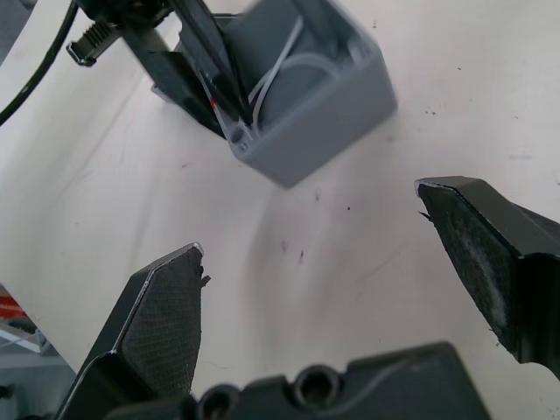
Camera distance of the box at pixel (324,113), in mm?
137 mm
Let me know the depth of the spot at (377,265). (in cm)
13.8 cm
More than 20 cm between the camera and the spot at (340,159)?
no
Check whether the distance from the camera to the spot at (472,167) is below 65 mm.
no
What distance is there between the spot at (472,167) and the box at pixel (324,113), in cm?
6.5 cm
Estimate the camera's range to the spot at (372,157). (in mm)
158 mm
